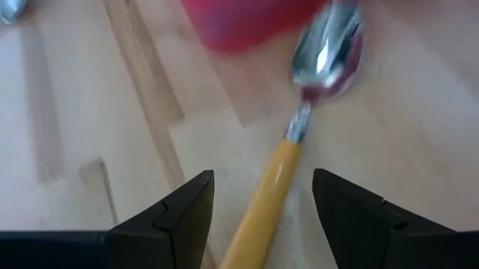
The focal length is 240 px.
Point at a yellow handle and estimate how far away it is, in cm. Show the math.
Position in the image: (247, 253)
Edges: (252, 203), (280, 215)
Span in pixels = sqrt((280 - 252)**2 + (215 - 203)**2) = 30 px
Actual span ~ 1.6 cm
Distance from the camera = focal length * actual span / span in pixels = 240 * 1.6 / 30 = 12.8 cm
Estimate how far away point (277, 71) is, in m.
0.165
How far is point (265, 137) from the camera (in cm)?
14.8
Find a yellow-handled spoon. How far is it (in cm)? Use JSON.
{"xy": [328, 52], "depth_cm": 13.9}
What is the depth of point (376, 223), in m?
0.063
